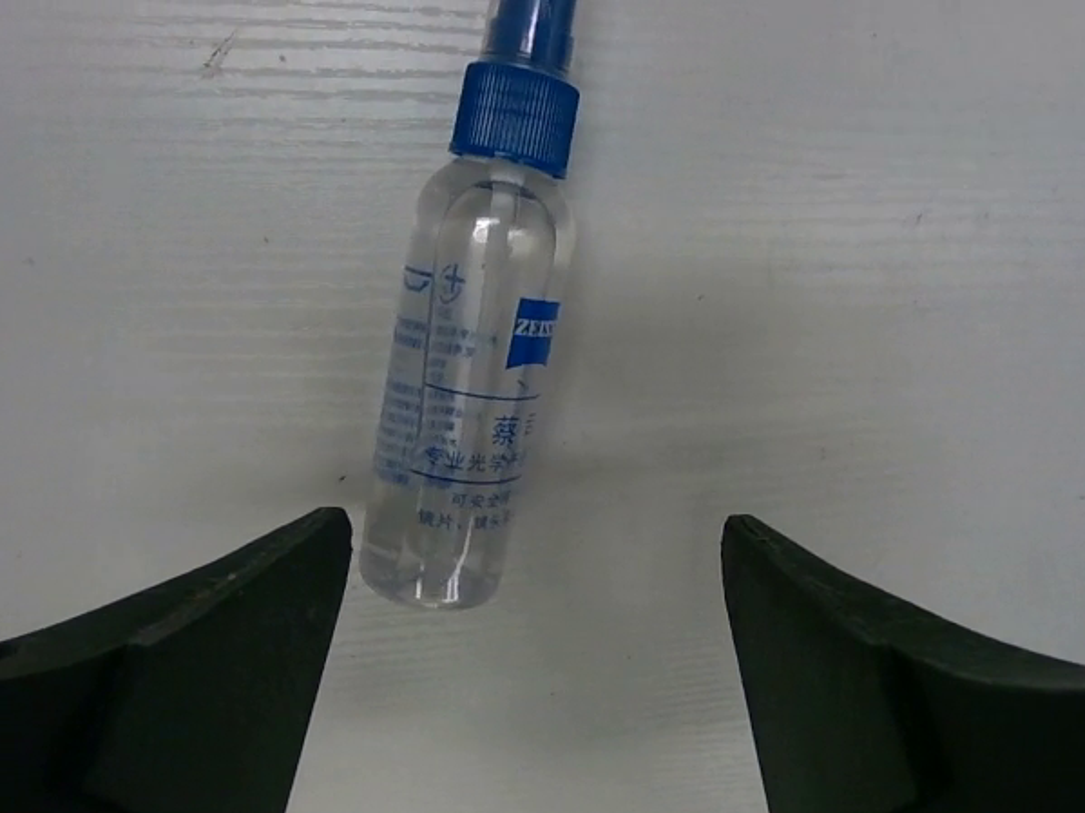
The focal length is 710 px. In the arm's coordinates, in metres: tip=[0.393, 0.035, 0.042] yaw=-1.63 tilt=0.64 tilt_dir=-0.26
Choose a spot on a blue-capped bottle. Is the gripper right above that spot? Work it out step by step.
Blue-capped bottle: at (489, 248)
Spot straight below the gripper: (521, 488)
Error right in the picture ≈ -0.008 m
Error up in the picture ≈ 0.057 m
Picture right, in the arm's axes = (cos(yaw), sin(yaw)) = (cos(-1.63), sin(-1.63)) = (-0.059, -0.998)
Picture up, in the arm's axes = (-sin(yaw), cos(yaw)) = (0.998, -0.059)
Move = error right × picture right + error up × picture up = -0.008 × (-0.059, -0.998) + 0.057 × (0.998, -0.059) = (0.057, 0.005) m
Goal = tip + move = (0.393, 0.035) + (0.057, 0.005) = (0.450, 0.040) m
Distance to move = √(0.057² + 0.005²) = 0.057 m
Lined up (within 0.02 m)? 0.057 ≥ 0.02, so no
